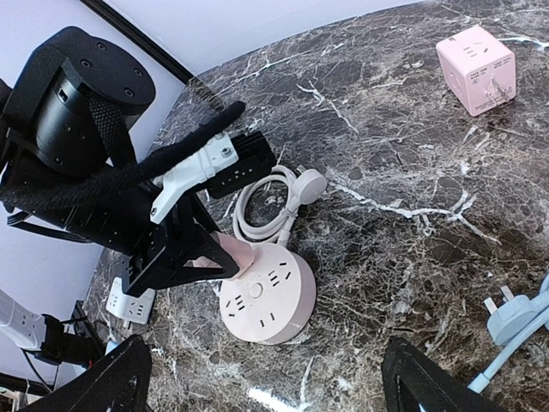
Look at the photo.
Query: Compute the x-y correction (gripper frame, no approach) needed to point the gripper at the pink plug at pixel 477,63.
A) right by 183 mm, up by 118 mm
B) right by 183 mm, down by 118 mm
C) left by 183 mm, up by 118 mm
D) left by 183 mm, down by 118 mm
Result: A) right by 183 mm, up by 118 mm
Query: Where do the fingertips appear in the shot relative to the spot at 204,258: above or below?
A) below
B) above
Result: A) below
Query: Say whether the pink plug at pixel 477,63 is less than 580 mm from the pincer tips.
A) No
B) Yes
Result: B) Yes
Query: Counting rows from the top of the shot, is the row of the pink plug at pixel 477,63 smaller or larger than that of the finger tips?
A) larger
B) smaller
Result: B) smaller
